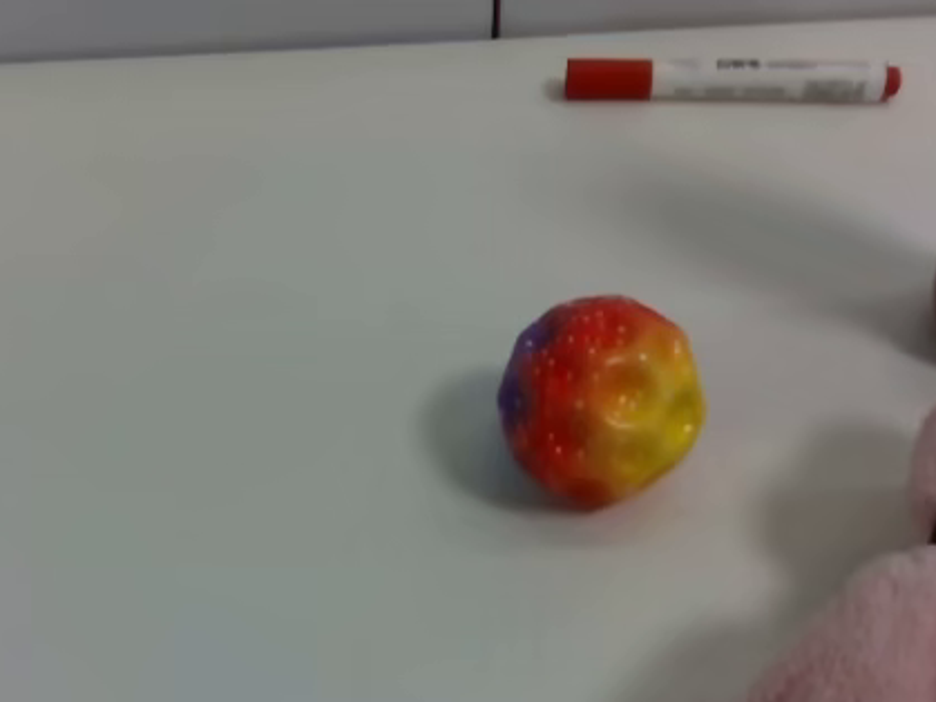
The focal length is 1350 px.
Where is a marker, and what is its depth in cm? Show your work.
Location: (731, 81)
Endpoints: (564, 79), (899, 82)
Apparent size = sqrt((899 - 564)^2 + (82 - 79)^2) = 335 px
True size: about 14.7 cm
Distance = focal length * true size / apparent size = 1350 * 14.7 / 335 = 59.2 cm
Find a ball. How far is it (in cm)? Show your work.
Location: (602, 399)
Endpoints: (567, 302), (632, 495)
Apparent size = sqrt((632 - 567)^2 + (495 - 302)^2) = 204 px
True size: about 6.7 cm
Distance = focal length * true size / apparent size = 1350 * 6.7 / 204 = 44.3 cm
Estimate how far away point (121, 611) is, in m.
0.447
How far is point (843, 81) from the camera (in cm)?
60.7
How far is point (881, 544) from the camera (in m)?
0.451
